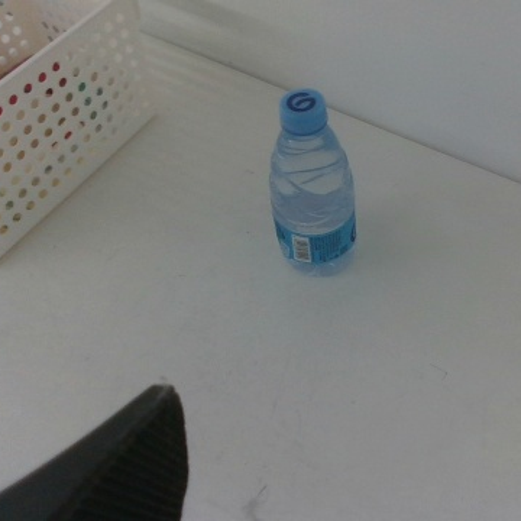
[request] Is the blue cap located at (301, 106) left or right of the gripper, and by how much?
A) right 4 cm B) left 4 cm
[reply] B)
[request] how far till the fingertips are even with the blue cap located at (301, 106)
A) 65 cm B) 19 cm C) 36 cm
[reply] C)
